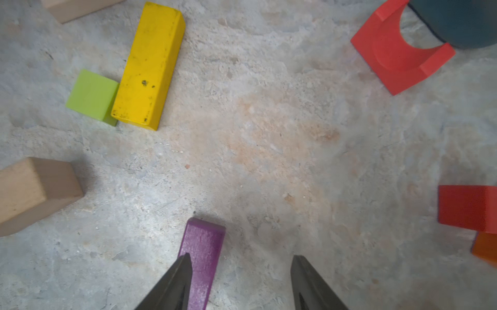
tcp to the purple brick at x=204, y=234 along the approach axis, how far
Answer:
2.7 cm
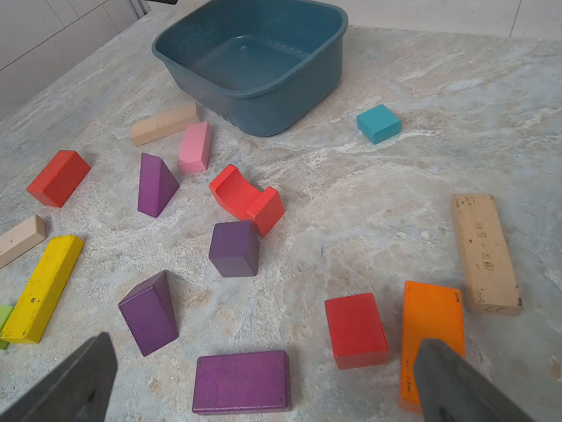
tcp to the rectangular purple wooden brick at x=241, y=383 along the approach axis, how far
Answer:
5.5 cm
